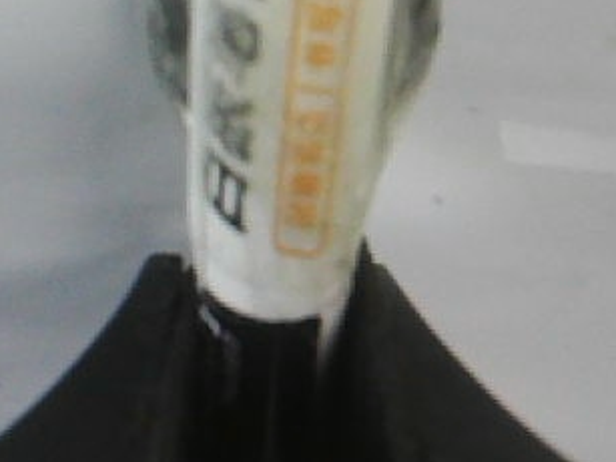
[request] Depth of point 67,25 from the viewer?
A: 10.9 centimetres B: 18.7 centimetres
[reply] A
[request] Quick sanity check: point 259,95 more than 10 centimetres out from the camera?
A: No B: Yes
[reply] A
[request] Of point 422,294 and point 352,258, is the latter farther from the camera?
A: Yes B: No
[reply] B
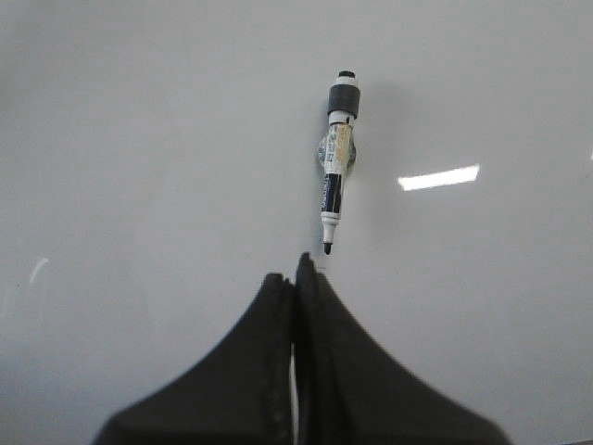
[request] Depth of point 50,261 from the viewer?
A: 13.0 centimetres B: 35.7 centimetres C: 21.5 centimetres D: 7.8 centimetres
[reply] B
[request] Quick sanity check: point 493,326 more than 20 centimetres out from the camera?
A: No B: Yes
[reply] B
